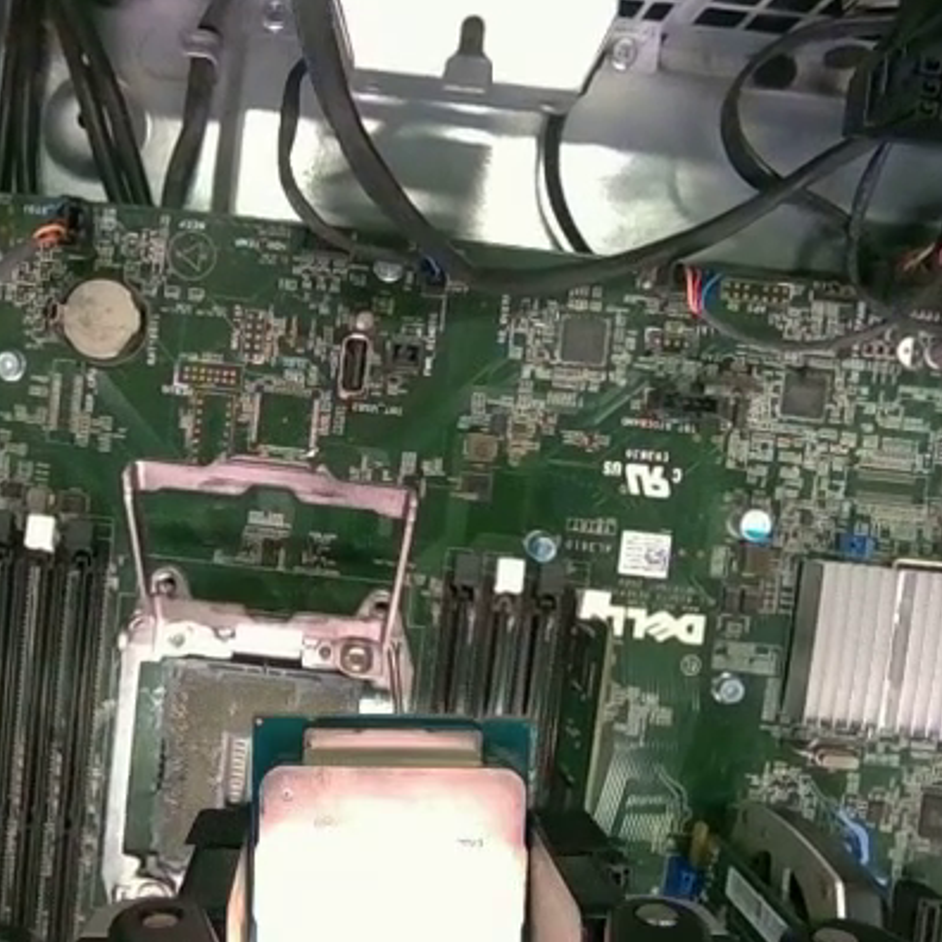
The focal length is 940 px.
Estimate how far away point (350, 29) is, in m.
0.16
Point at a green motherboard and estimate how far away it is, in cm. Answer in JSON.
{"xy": [669, 472], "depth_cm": 24.5}
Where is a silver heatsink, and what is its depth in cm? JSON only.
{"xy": [893, 643], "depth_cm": 23.6}
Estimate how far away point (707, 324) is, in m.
0.24
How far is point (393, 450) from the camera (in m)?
0.24
